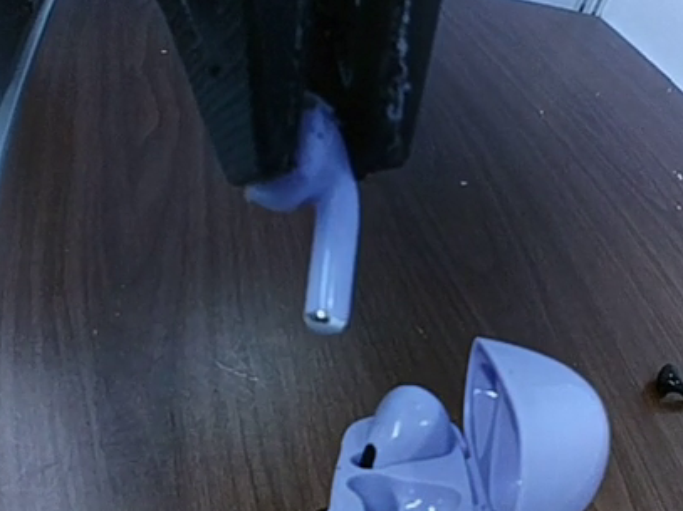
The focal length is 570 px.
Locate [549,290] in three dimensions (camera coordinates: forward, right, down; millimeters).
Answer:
(313, 120, 21)

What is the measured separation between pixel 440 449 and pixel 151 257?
0.723 ft

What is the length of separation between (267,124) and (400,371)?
0.678 feet

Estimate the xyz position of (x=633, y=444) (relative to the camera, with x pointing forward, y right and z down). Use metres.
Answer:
(0.249, 0.145, 0.098)

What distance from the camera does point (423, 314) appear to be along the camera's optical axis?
284 mm

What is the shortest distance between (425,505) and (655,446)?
24.1cm

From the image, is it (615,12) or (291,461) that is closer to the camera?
(291,461)

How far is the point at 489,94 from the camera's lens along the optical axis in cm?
46.1

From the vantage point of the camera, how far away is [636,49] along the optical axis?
666mm

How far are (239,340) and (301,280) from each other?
1.91 inches

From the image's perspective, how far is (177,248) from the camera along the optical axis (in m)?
0.28

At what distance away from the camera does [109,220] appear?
282 millimetres

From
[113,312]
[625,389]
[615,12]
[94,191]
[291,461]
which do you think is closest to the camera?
[291,461]

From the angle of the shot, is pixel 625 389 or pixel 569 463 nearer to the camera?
pixel 569 463

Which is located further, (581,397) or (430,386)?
(430,386)

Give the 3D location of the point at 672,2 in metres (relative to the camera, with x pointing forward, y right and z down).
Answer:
(0.620, 0.440, -0.341)

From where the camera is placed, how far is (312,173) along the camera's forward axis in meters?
0.07

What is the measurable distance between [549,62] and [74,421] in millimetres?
541

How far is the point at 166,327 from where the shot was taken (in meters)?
0.25

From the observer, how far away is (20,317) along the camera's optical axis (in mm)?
233

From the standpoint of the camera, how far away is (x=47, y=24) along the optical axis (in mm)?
406

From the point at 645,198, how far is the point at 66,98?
437 mm

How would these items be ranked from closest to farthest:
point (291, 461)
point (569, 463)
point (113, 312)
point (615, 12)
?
point (569, 463)
point (291, 461)
point (113, 312)
point (615, 12)
